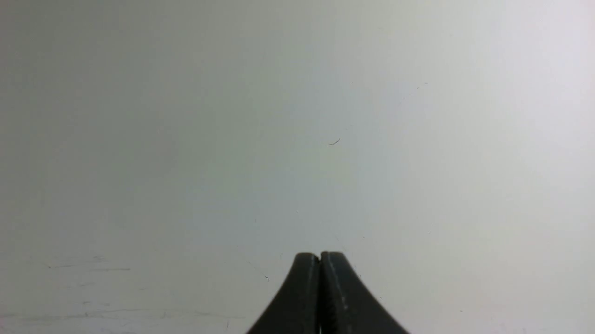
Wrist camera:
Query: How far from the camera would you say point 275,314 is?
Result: Approx. 83 millimetres
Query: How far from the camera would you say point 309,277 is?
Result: Approx. 97 millimetres
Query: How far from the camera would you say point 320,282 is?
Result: Approx. 97 millimetres
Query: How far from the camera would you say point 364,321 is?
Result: Approx. 77 millimetres
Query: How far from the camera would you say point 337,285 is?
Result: Approx. 93 millimetres
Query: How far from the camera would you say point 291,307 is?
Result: Approx. 84 millimetres
